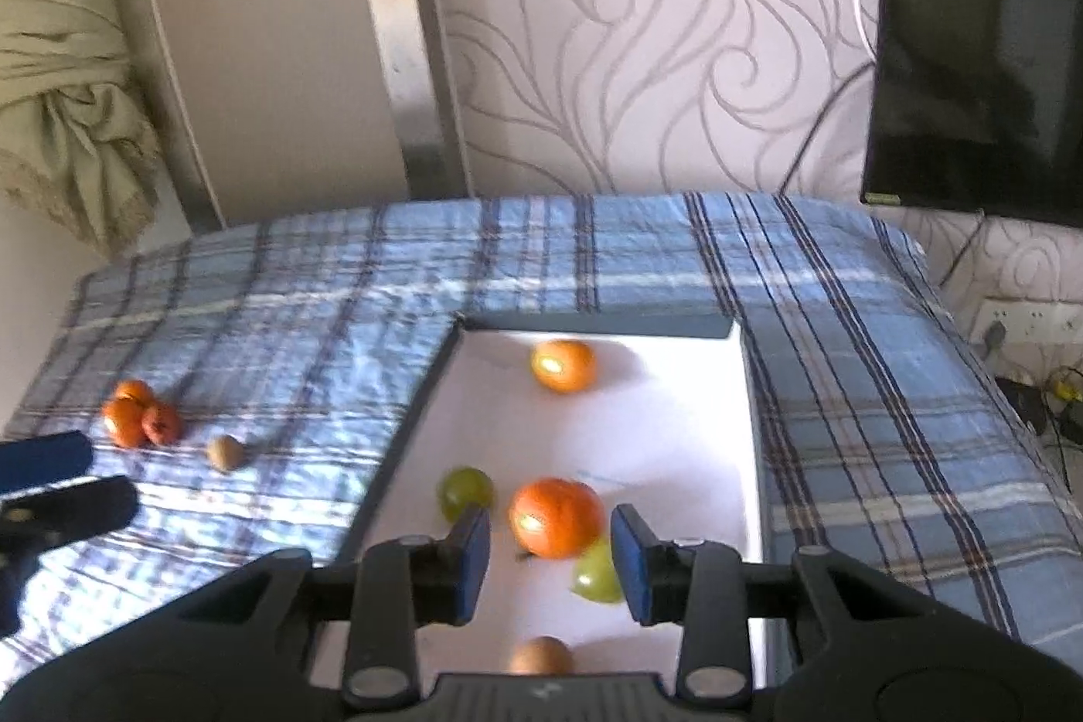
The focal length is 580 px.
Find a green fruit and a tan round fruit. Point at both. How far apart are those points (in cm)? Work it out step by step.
Green fruit: at (464, 486), depth: about 26.5 cm
Tan round fruit: at (541, 657), depth: about 19.4 cm
Difference in the image plane: about 6.4 cm
Depth difference = 26.5 - 19.4 = 7.1 cm
Straight-line distance = sqrt(difference in the image plane^2 + depth difference^2) = sqrt(6.4^2 + 7.1^2) = 9.6 cm
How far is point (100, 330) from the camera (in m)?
0.49
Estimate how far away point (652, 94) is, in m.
0.57
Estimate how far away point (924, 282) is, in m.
0.45
